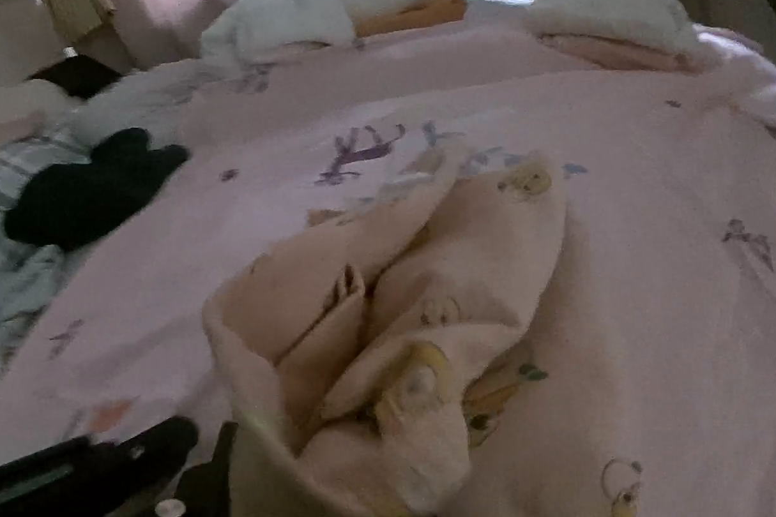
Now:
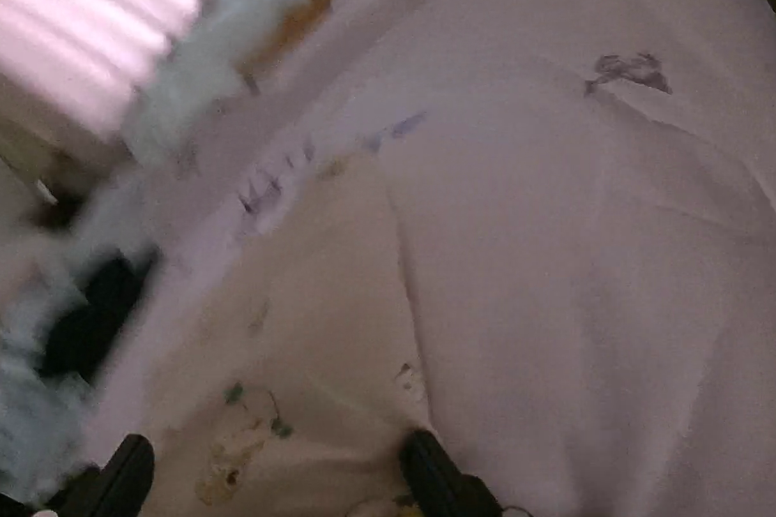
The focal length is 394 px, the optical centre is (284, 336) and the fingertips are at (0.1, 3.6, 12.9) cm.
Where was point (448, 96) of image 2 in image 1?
[607, 169]
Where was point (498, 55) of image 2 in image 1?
[650, 162]
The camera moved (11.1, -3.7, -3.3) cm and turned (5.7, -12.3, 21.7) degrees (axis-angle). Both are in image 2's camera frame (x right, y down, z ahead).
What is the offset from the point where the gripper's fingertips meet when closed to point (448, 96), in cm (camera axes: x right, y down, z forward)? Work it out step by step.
Same point in image 1: (607, 169)
Lens distortion: too large to triangulate
Depth: about 18.8 cm
Right of the camera: about 9.8 cm
Down from the camera: about -14.4 cm
From the fingertips = (right, down, depth) - fingertips = (9.8, -14.4, 18.8) - (0.1, 3.6, 12.9) = (9.7, -18.0, 5.9) cm
Between the fingers? no
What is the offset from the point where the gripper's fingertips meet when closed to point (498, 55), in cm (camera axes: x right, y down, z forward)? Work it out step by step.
Same point in image 1: (650, 162)
Lens distortion: too large to triangulate
Depth: about 16.5 cm
Right of the camera: about 12.9 cm
Down from the camera: about -17.0 cm
From the fingertips = (right, down, depth) - fingertips = (12.9, -17.0, 16.5) - (0.1, 3.6, 12.9) = (12.8, -20.6, 3.6) cm
Between the fingers? no
